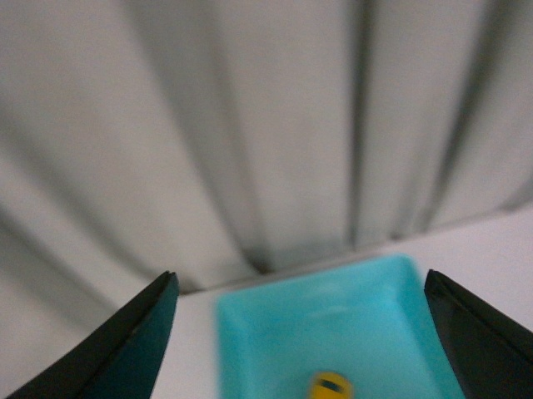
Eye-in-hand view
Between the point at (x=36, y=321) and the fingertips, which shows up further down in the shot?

The point at (x=36, y=321) is further down in the shot.

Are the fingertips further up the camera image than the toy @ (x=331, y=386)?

Yes.

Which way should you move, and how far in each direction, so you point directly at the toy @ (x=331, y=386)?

68 mm right and 312 mm down.

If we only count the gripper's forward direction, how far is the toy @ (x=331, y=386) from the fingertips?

152 mm from the fingertips.

